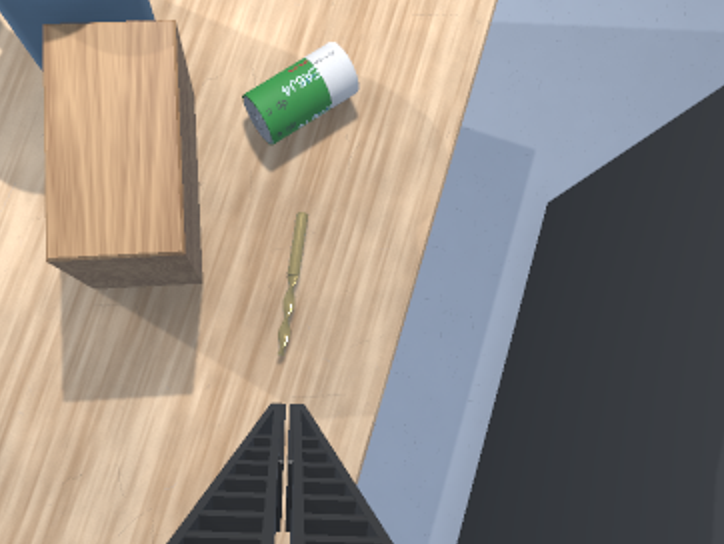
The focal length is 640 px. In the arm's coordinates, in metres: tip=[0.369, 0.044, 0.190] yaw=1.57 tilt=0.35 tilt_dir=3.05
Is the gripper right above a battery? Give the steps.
Battery: at (301, 93)
Spot straight below the gripper: (276, 409)
Offset right in the image ≈ 0.008 m
Offset up in the image ≈ 0.178 m
Image right, in the arm's axes = (cos(yaw), sin(yaw)) = (cos(1.57), sin(1.57)) = (0.001, 1.000)
Image up, in the arm's axes = (-sin(yaw), cos(yaw)) = (-1.000, 0.001)
Move = offset right × image right + offset up × image up = 0.008 × (0.001, 1.000) + 0.178 × (-1.000, 0.001) = (-0.178, 0.008) m
New position = tip + move = (0.369, 0.044) + (-0.178, 0.008) = (0.191, 0.052) m
Distance to move = √((-0.178)² + 0.008²) = 0.178 m
Lined up (within 0.02 m)? 0.178 ≥ 0.02, so no
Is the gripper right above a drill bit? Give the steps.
Drill bit: at (293, 279)
Spot straight below the gripper: (276, 409)
Offset right in the image ≈ 0.007 m
Offset up in the image ≈ 0.076 m
Image right, in the arm's axes = (cos(yaw), sin(yaw)) = (cos(1.57), sin(1.57)) = (0.001, 1.000)
Image up, in the arm's axes = (-sin(yaw), cos(yaw)) = (-1.000, 0.001)
Move = offset right × image right + offset up × image up = 0.007 × (0.001, 1.000) + 0.076 × (-1.000, 0.001) = (-0.076, 0.007) m
New position = tip + move = (0.369, 0.044) + (-0.076, 0.007) = (0.293, 0.051) m
Distance to move = √((-0.076)² + 0.007²) = 0.076 m
Lined up (within 0.02 m)? 0.076 ≥ 0.02, so no
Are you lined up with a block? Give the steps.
Block: at (121, 155)
Spot straight below the gripper: (276, 409)
Offset right in the image ≈ -0.077 m
Offset up in the image ≈ 0.118 m
Image right, in the arm's axes = (cos(yaw), sin(yaw)) = (cos(1.57), sin(1.57)) = (0.001, 1.000)
Image up, in the arm's axes = (-sin(yaw), cos(yaw)) = (-1.000, 0.001)
Move = offset right × image right + offset up × image up = -0.077 × (0.001, 1.000) + 0.118 × (-1.000, 0.001) = (-0.118, -0.077) m
New position = tip + move = (0.369, 0.044) + (-0.118, -0.077) = (0.251, -0.033) m
Distance to move = √((-0.118)² + (-0.077)²) = 0.141 m
Lined up (within 0.02 m)? 0.141 ≥ 0.02, so no
